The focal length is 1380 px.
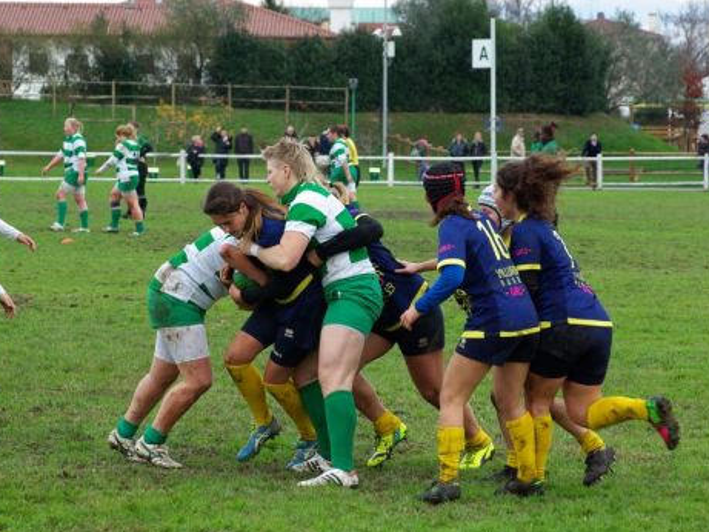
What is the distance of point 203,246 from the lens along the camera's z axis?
26.3 ft

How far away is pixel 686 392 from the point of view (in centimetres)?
1038

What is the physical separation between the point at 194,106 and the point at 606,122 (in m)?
20.3

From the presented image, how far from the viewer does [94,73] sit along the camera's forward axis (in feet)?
205

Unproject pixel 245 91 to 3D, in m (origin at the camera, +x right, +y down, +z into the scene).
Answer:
(-4.99, -7.98, 63.18)

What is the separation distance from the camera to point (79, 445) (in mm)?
8592

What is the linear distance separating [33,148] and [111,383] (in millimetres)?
45680

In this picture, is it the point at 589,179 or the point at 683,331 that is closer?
the point at 683,331

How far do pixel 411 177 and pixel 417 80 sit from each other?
61.6ft

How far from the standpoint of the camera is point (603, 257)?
65.9ft

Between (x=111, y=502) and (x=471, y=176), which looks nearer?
(x=111, y=502)

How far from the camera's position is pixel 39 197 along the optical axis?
31.9 metres

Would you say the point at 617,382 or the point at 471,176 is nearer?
the point at 617,382

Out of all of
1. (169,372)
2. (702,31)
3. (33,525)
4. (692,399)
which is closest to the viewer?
(33,525)

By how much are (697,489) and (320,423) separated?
215 centimetres

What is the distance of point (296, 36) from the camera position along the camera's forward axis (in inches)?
2948

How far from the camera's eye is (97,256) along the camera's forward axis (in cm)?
1946

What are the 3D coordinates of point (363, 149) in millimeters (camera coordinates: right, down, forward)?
(406, -5108, 60896)

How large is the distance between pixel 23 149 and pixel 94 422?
1830 inches

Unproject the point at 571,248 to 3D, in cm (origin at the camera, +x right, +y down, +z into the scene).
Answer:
(334, -27, 2140)

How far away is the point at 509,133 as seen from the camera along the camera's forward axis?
64.0m

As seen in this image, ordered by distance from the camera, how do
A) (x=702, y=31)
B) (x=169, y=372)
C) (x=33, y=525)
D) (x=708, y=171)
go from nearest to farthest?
(x=33, y=525)
(x=169, y=372)
(x=708, y=171)
(x=702, y=31)

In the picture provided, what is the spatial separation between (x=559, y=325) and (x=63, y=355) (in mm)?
5718
